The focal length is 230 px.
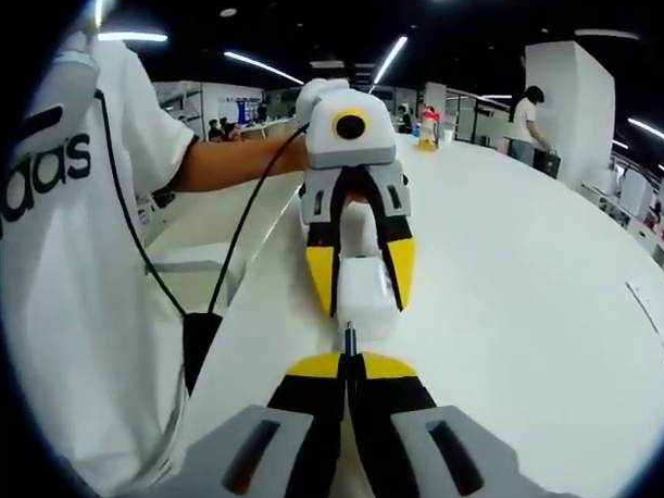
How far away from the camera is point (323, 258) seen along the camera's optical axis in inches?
6.59

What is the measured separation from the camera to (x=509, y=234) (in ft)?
0.863

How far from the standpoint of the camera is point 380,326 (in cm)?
14.1

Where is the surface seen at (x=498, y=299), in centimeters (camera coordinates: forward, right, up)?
(16.5, 15.0, -4.6)

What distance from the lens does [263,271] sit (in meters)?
0.212

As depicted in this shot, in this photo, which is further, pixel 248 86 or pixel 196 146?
pixel 248 86

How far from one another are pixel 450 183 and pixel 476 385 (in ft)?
1.494

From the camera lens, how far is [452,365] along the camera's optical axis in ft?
0.398

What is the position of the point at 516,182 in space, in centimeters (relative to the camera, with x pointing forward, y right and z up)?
(54.8, 60.1, 22.8)

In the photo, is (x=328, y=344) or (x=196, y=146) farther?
(x=196, y=146)

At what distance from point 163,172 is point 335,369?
0.350 meters

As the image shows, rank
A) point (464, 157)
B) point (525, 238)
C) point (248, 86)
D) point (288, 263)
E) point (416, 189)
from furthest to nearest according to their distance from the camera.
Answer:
point (248, 86)
point (464, 157)
point (416, 189)
point (525, 238)
point (288, 263)

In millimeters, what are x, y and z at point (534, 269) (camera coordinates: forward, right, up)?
(194, 241, -23)

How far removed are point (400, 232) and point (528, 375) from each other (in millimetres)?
152

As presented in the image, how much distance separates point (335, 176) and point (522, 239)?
0.287m

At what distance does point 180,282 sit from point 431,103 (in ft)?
24.686

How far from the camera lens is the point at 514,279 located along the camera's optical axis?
0.601 feet

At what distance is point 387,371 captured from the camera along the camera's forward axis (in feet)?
0.284

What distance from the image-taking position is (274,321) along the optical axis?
0.534 ft

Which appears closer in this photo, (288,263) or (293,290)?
(293,290)

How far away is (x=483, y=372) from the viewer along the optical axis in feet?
0.367

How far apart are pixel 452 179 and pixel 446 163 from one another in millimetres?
214

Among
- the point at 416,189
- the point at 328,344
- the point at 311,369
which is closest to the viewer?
the point at 311,369
